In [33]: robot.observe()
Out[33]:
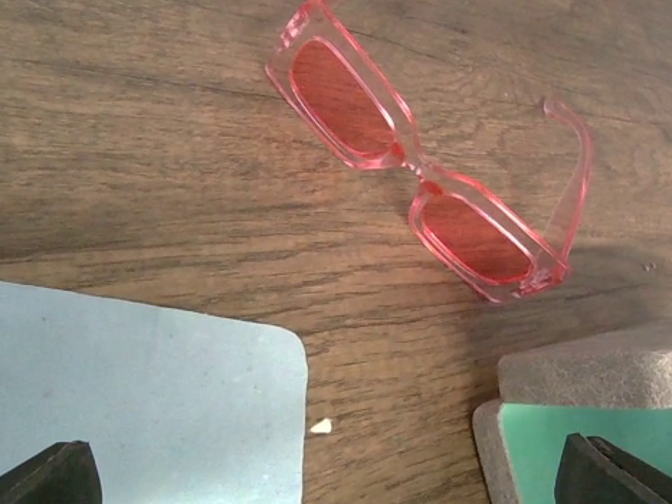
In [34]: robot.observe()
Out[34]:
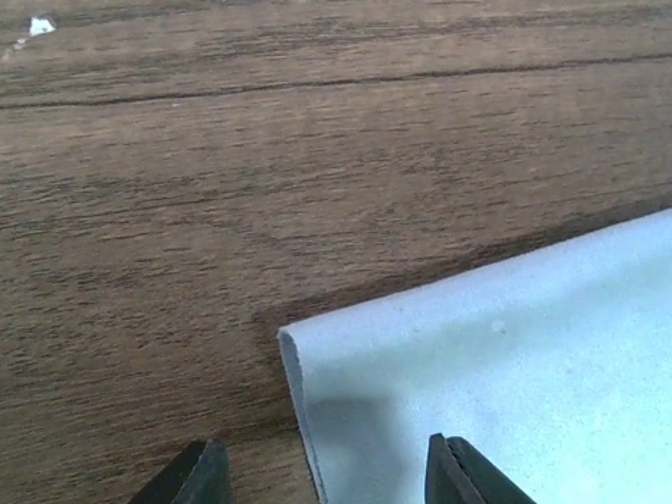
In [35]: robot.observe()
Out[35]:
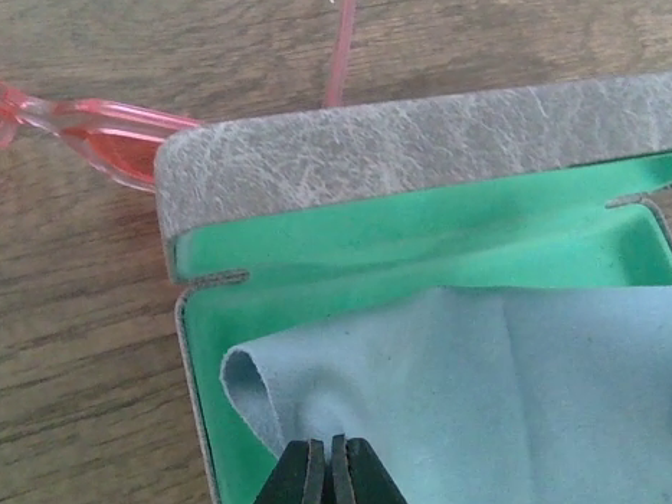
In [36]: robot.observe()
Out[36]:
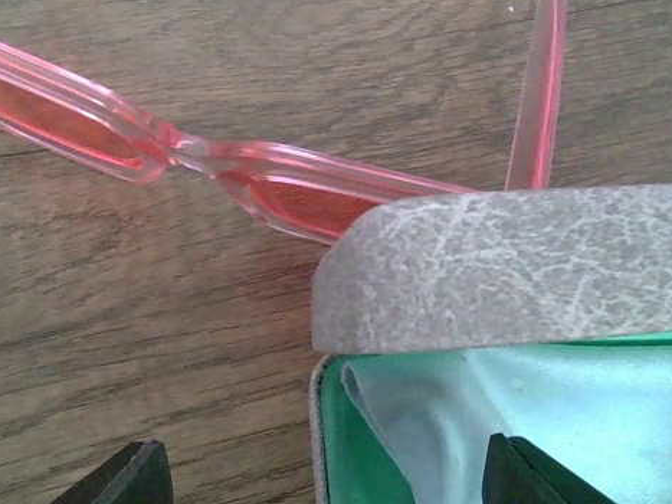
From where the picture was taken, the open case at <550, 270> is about 59 mm away.
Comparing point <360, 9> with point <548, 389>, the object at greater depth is point <360, 9>.
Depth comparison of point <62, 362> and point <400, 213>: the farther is point <62, 362>.
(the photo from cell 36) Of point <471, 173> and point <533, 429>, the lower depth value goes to point <533, 429>.
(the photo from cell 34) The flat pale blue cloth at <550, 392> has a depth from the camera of 115 mm.
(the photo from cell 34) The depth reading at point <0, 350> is 92 mm.
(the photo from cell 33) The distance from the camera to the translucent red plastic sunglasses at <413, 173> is 258 mm.
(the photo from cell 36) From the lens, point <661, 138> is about 170 mm away.
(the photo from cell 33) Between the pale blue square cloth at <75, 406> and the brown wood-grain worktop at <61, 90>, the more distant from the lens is the brown wood-grain worktop.
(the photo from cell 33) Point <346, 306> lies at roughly 214 mm from the camera.
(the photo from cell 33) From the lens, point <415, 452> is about 207 mm away.
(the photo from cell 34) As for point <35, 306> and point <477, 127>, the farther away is point <477, 127>.
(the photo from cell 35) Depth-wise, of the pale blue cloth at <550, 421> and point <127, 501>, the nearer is the pale blue cloth at <550, 421>.
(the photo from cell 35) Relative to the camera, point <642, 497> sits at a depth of 99 mm.
